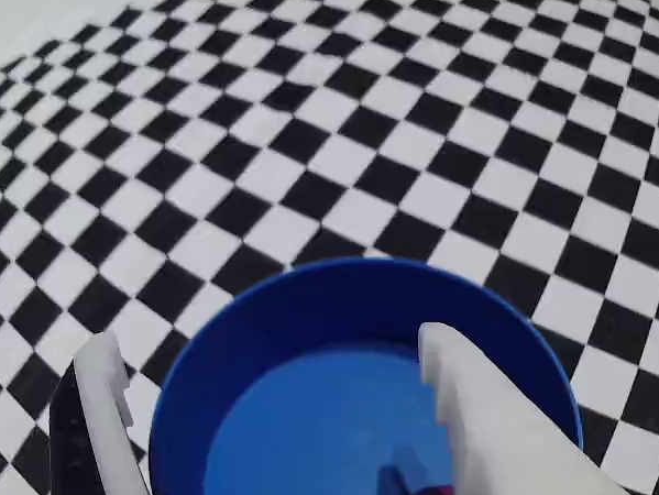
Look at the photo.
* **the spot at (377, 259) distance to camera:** 15.3 cm
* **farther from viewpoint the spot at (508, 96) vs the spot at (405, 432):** the spot at (508, 96)
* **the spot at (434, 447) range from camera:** 16.0 cm
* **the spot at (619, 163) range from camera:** 21.9 cm
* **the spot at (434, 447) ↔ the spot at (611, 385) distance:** 5.9 cm
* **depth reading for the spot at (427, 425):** 16.5 cm
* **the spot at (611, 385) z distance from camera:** 16.5 cm
